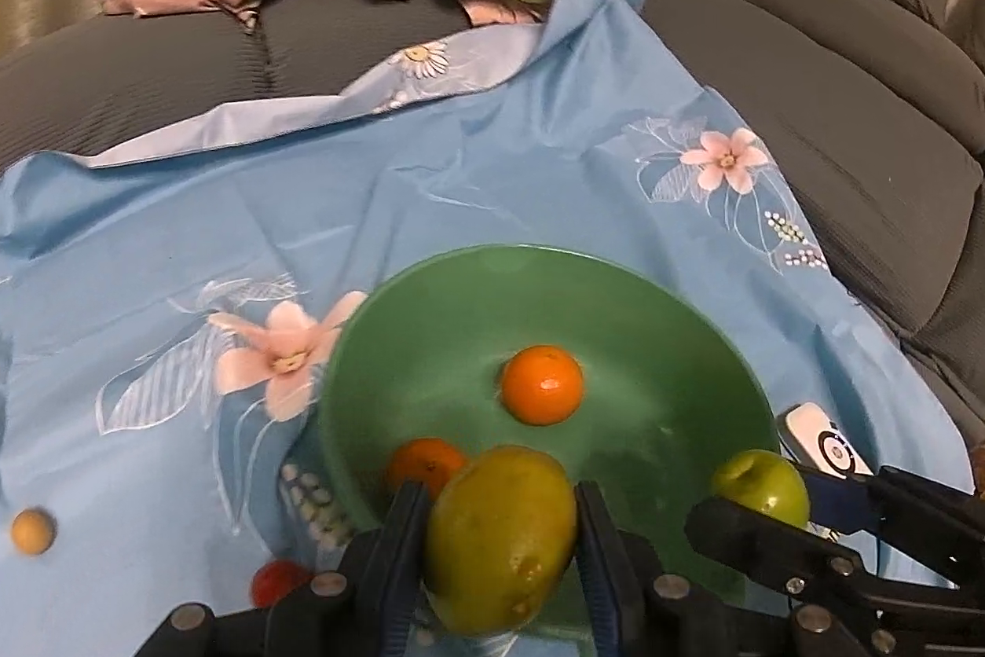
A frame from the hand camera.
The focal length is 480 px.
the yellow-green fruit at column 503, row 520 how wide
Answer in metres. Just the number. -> 0.031
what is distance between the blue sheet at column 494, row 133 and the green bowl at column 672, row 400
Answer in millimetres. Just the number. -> 382
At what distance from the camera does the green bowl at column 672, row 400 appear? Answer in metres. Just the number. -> 0.272
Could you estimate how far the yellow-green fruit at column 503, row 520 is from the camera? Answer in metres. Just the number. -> 0.093
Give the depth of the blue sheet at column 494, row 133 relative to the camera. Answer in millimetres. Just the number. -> 499
